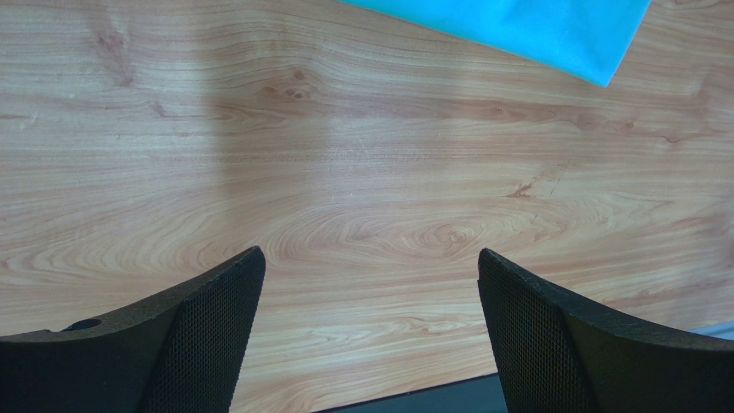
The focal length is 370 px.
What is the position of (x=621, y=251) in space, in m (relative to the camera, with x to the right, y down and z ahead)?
(0.254, 0.042, 0.375)

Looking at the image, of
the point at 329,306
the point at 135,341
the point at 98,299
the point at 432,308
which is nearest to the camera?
the point at 135,341

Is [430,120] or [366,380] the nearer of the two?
[430,120]

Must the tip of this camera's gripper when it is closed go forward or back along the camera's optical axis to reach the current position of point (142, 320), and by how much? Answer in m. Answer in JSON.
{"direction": "back", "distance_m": 0.073}

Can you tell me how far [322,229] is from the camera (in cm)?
25.9

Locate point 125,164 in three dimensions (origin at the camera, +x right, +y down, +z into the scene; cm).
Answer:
(-13.7, -2.5, 20.5)

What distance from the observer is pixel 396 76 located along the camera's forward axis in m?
0.233

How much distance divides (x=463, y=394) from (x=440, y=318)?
11.2 cm

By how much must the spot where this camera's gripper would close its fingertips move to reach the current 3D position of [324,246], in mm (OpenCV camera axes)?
(-33, 7, 116)

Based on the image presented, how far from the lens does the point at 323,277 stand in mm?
275

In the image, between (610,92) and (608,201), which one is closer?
(610,92)

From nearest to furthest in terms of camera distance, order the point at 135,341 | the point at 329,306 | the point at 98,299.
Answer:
1. the point at 135,341
2. the point at 98,299
3. the point at 329,306

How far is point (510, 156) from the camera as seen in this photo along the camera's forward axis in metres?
0.285

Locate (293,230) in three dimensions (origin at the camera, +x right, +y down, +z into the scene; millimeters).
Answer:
(-53, 14, 253)

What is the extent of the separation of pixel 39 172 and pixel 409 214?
0.221 m

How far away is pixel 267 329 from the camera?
278 millimetres

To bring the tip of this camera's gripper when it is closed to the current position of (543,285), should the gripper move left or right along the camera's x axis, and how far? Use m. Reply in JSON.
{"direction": "right", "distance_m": 0.049}

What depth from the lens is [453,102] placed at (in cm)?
25.2

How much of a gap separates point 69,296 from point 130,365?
8.33 inches

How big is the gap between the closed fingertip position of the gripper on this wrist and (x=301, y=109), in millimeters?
116

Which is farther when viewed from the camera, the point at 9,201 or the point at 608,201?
the point at 608,201

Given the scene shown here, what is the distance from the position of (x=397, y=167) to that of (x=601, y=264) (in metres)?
0.257

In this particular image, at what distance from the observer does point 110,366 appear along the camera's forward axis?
0.203 feet

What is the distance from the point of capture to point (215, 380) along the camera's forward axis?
0.339 feet

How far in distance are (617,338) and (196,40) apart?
0.216 m

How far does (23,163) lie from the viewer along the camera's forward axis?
0.190 meters
